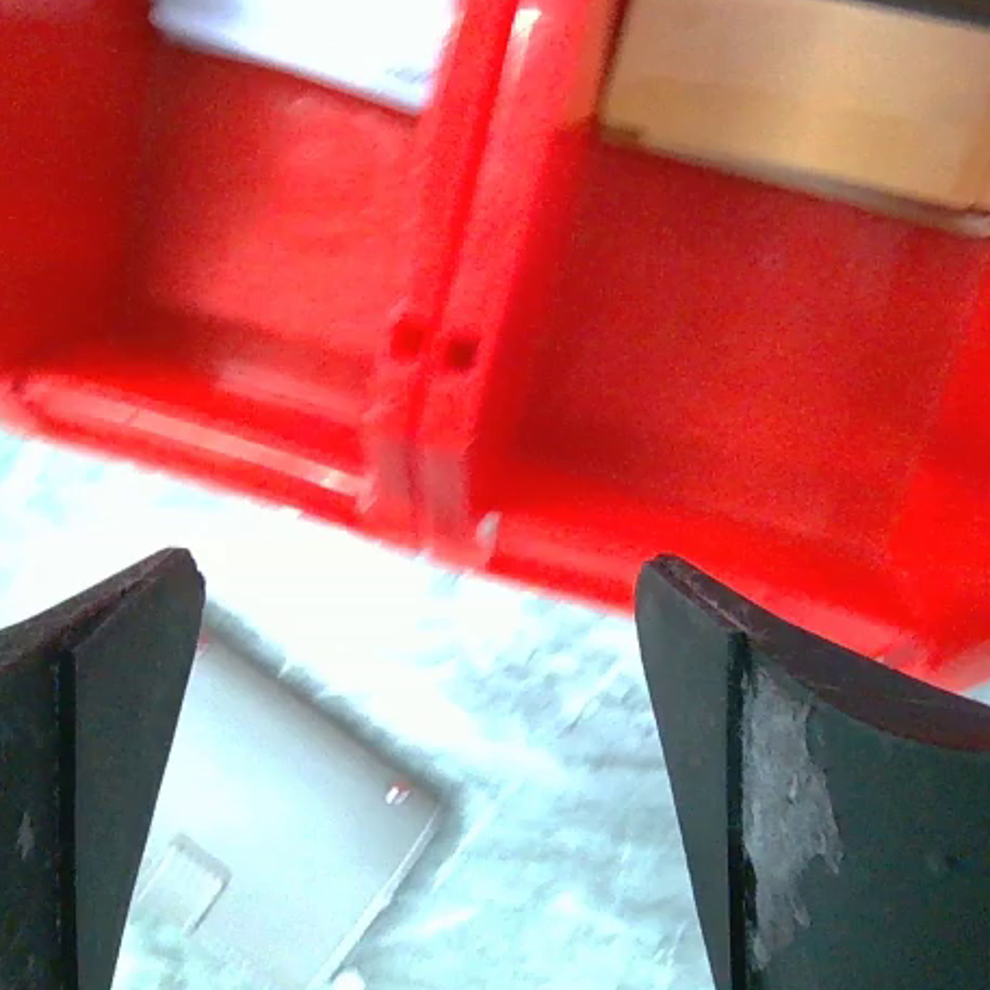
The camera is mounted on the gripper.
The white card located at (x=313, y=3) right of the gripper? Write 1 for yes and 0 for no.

0

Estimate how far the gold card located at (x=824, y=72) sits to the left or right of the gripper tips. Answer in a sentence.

The left-right offset of the gold card located at (x=824, y=72) with respect to the end effector is 0.087 metres right.

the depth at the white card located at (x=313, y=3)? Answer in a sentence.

The depth of the white card located at (x=313, y=3) is 0.202 metres.

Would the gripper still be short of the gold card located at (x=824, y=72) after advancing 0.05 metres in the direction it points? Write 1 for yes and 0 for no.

1

